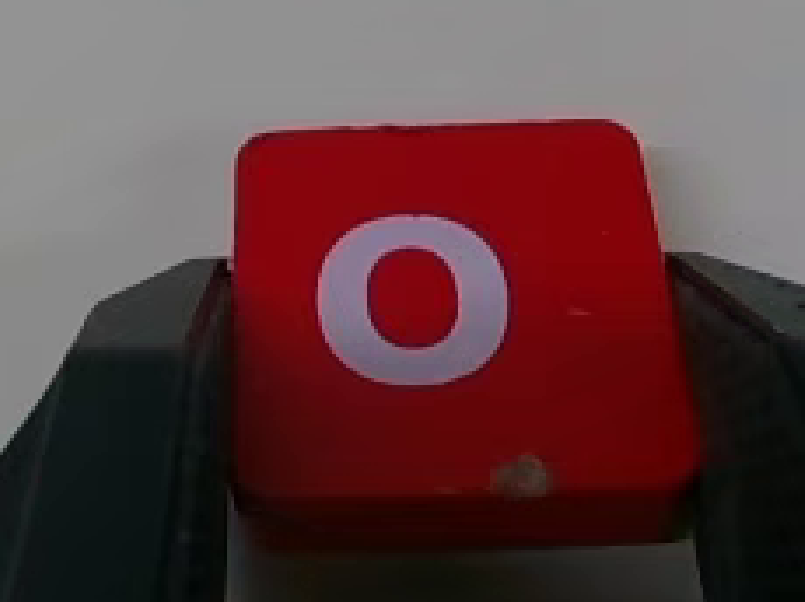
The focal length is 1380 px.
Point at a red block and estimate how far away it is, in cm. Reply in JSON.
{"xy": [456, 334], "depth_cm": 9.2}
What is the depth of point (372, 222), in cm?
9.7
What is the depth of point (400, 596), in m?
0.10
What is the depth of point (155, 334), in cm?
8.1
